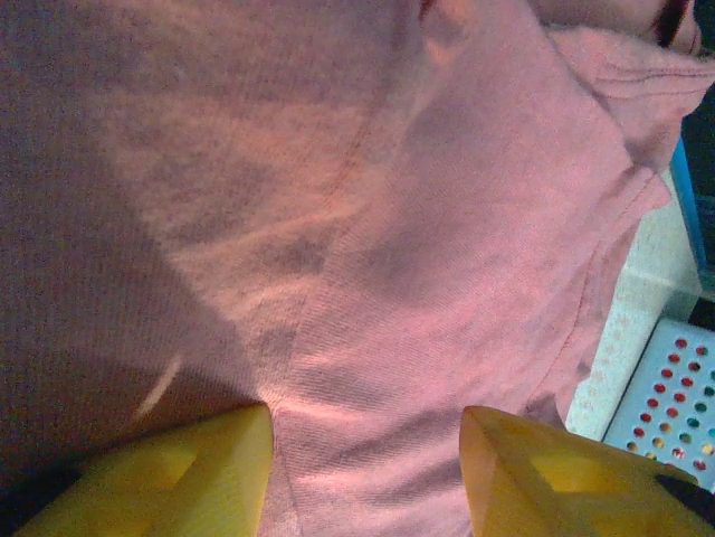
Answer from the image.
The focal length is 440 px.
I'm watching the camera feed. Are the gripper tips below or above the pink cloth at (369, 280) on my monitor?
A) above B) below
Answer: B
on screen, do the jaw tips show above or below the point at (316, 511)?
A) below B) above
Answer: B
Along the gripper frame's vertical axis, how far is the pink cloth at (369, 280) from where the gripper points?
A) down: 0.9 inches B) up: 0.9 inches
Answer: B
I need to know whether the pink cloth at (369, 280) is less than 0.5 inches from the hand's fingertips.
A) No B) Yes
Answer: A
